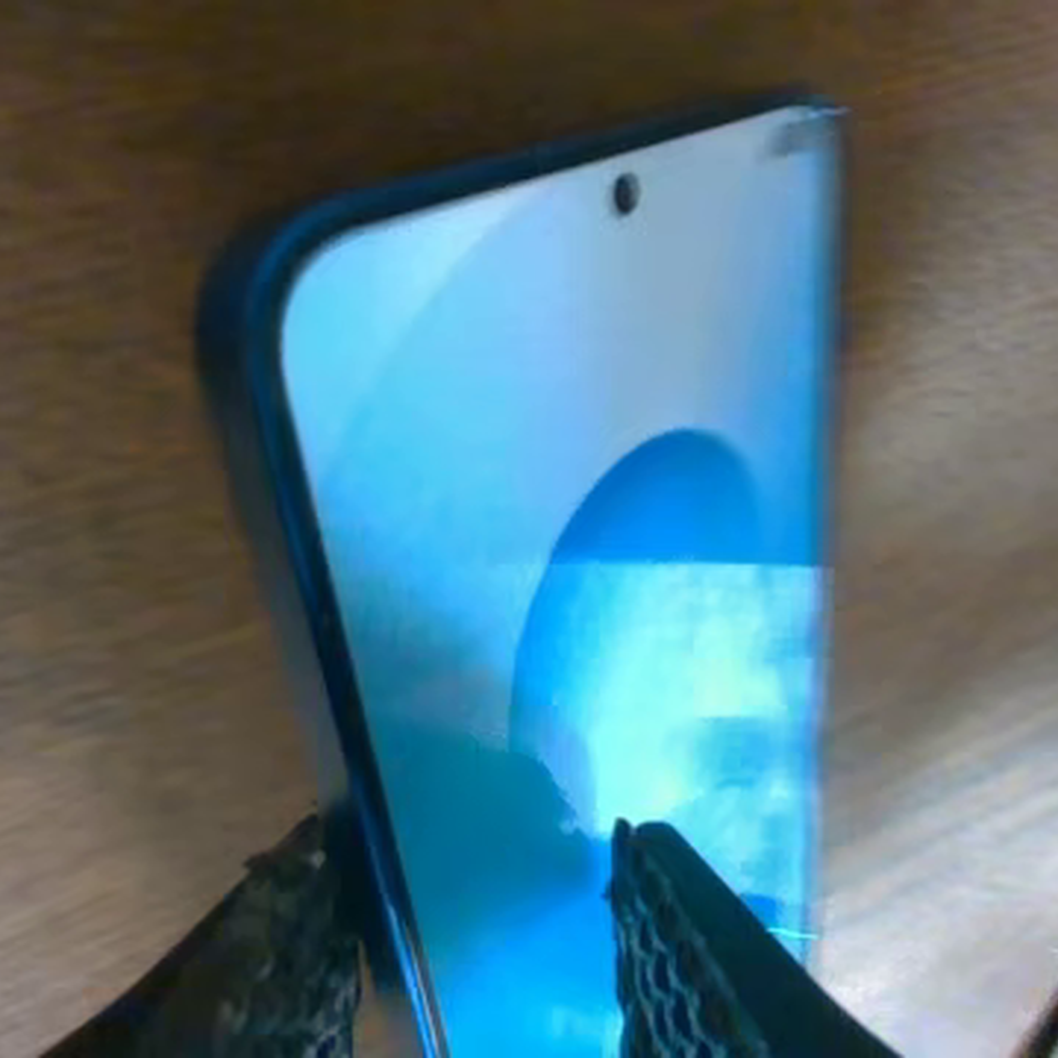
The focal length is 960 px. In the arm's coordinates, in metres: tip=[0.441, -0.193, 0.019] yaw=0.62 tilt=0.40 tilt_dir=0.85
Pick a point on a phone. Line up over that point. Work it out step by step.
Phone: at (515, 342)
Spot straight below the gripper: (436, 764)
Gap right in the picture ≈ 0.009 m
Gap up in the picture ≈ 0.049 m
Picture right, in the arm's axes = (cos(yaw), sin(yaw)) = (cos(0.62), sin(0.62)) = (0.814, 0.581)
Picture up, in the arm's axes = (-sin(yaw), cos(yaw)) = (-0.581, 0.814)
Move = gap right * picture right + gap up * picture up = 0.009 * (0.814, 0.581) + 0.049 * (-0.581, 0.814) = (-0.021, 0.045) m
Target = tip + move = (0.441, -0.193) + (-0.021, 0.045) = (0.420, -0.148) m
Length of the move = sqrt((-0.021)^2 + 0.045^2) = 0.050 m
Already lined up (within 0.02 m)? 0.050 >= 0.02, so no
